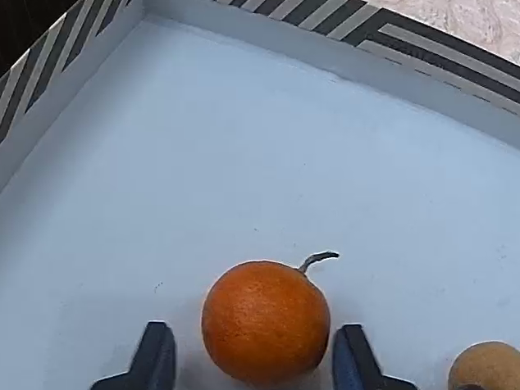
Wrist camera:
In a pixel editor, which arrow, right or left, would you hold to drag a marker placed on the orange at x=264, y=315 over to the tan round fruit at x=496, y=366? right
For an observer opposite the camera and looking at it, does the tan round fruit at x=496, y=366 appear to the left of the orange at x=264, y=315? yes
